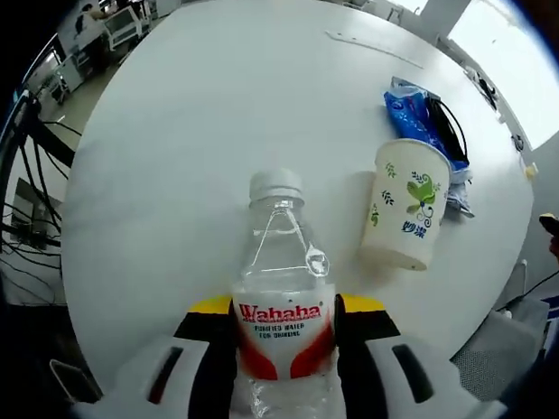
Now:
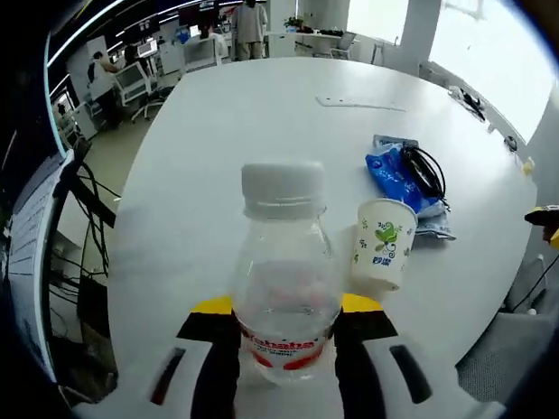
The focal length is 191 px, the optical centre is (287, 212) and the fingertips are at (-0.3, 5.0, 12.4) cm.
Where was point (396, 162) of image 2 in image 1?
[420, 109]
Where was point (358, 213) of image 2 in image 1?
[378, 157]
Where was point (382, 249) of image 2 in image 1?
[416, 212]
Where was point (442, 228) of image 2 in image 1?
[462, 201]
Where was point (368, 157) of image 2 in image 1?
[386, 95]
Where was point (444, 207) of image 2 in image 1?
[469, 176]
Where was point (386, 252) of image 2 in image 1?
[422, 217]
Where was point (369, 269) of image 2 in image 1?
[394, 239]
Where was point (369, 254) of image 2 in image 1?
[397, 215]
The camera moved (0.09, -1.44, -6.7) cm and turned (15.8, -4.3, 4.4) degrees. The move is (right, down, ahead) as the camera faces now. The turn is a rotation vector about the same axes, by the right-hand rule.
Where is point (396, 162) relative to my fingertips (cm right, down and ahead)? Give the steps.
Match in image 1: (420, 109)
Lens distortion: too large to triangulate
Depth by eye ~ 25.2 cm
Right of the camera ~ 16.9 cm
Down from the camera ~ -7.8 cm
From the fingertips = (right, down, depth) - fingertips = (16.9, -7.8, 25.2) - (-0.3, 5.0, 12.4) = (17.2, -12.8, 12.8) cm
Between the fingers? no
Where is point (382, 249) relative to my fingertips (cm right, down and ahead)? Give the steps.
Match in image 1: (416, 212)
Lens distortion: too large to triangulate
Depth by eye ~ 15.6 cm
Right of the camera ~ 8.7 cm
Down from the camera ~ 3.4 cm
From the fingertips = (right, down, depth) - fingertips = (8.7, 3.4, 15.6) - (-0.3, 5.0, 12.4) = (9.0, -1.6, 3.2) cm
Between the fingers? no
